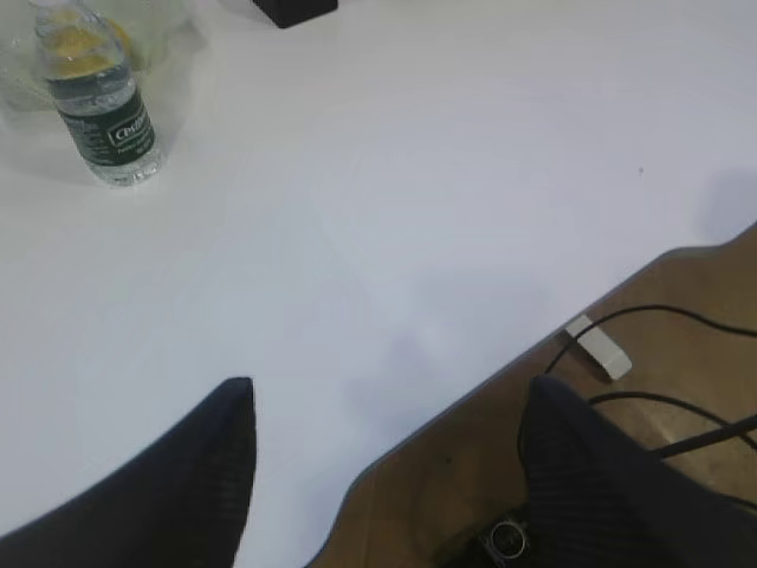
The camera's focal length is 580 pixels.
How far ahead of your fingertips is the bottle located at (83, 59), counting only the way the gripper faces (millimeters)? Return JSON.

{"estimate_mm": 317}

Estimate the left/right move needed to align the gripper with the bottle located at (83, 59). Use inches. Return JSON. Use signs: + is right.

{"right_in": -8.0}

